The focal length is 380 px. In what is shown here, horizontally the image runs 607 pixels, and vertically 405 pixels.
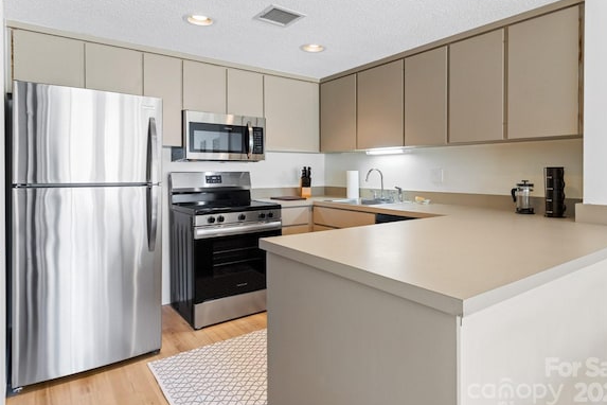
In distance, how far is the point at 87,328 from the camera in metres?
2.24

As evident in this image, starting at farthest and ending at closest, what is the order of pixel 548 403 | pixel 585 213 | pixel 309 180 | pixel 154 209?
pixel 309 180
pixel 154 209
pixel 585 213
pixel 548 403

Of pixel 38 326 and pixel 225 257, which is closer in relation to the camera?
pixel 38 326

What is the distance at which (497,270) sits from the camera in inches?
39.0

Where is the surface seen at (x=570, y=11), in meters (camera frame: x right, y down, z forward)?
(1.43, -1.02, 1.97)

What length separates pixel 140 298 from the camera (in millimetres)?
2424

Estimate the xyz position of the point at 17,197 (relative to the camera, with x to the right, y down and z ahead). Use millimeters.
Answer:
(-1465, -26, 2007)

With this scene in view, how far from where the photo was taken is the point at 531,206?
2417mm

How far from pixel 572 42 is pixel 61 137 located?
278cm

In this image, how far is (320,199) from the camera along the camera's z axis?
11.9ft

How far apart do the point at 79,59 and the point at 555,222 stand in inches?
124

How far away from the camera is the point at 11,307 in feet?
6.81

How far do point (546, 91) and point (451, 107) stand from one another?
61 cm

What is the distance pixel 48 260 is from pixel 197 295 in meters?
1.02

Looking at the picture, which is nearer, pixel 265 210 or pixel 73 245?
pixel 73 245

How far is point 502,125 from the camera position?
91.7 inches

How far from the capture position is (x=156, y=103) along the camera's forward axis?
94.6 inches

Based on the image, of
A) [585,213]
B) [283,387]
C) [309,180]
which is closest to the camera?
[283,387]

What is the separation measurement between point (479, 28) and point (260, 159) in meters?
1.96

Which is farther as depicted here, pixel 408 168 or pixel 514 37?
pixel 408 168

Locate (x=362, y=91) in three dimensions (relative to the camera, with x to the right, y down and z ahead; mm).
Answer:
(527, -979, 3335)

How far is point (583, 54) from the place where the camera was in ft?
6.34

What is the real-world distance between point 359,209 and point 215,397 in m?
1.60
